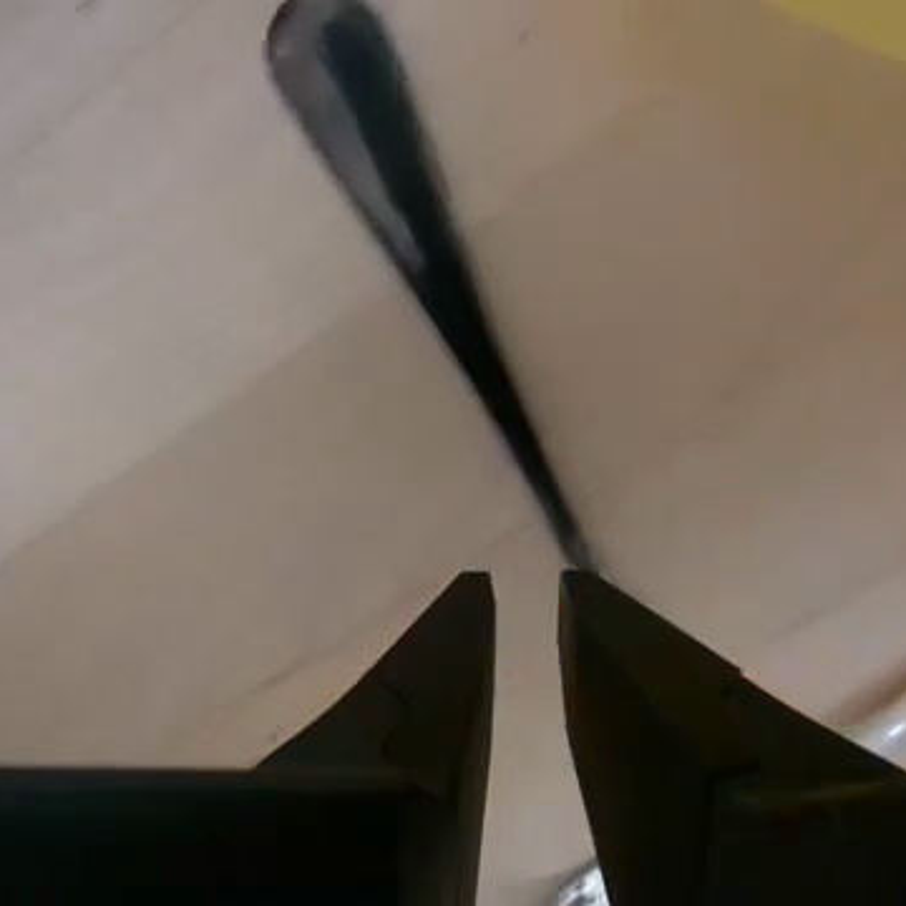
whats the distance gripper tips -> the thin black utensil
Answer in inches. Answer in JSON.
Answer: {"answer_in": 3.3}
